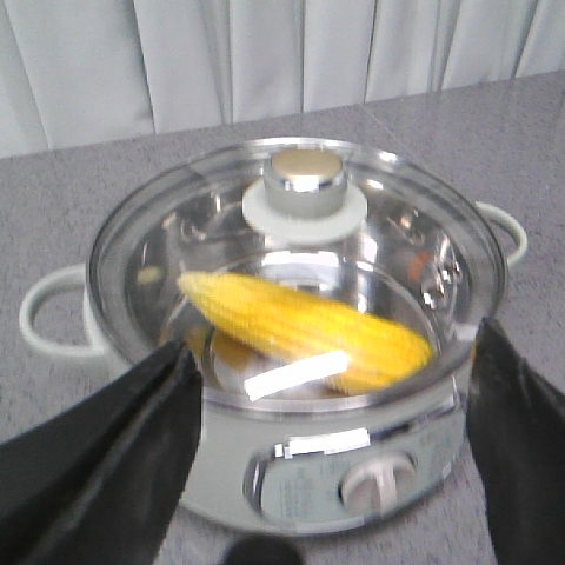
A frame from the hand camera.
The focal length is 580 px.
can you tell me if the round lid knob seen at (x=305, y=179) is down or up from the corn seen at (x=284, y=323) in the picture?
a) down
b) up
b
From this view, does the round lid knob appear wider than 96 mm?
a) No
b) Yes
a
is the pot seen at (x=339, y=220) down or up from the corn in the photo? choose one
a) down
b) up
b
